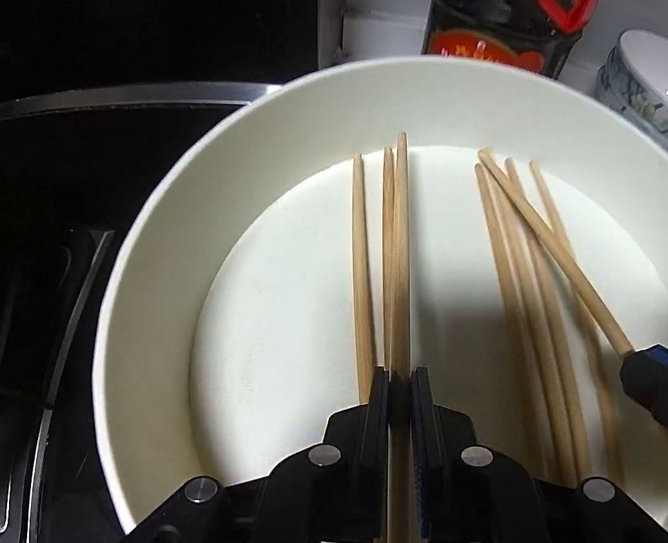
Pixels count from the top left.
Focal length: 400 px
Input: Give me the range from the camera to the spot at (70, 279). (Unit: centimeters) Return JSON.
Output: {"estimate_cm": 21.2}
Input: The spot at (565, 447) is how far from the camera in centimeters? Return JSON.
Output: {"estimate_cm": 13.6}
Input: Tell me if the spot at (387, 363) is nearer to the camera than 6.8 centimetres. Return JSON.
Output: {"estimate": false}
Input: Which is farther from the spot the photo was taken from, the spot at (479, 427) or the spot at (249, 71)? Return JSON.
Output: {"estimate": "spot at (249, 71)"}
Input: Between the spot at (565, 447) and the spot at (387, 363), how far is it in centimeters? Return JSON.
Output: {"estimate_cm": 8.7}
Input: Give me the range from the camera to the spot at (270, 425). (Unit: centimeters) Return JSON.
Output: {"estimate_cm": 15.2}
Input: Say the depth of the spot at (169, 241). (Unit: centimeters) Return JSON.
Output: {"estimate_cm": 14.7}
